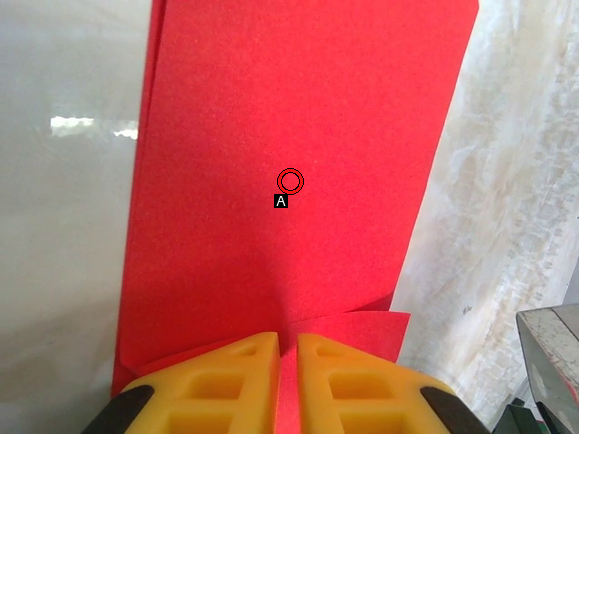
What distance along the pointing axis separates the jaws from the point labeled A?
0.007 m
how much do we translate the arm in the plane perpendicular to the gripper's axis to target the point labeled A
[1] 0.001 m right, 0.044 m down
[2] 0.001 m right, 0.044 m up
[2]
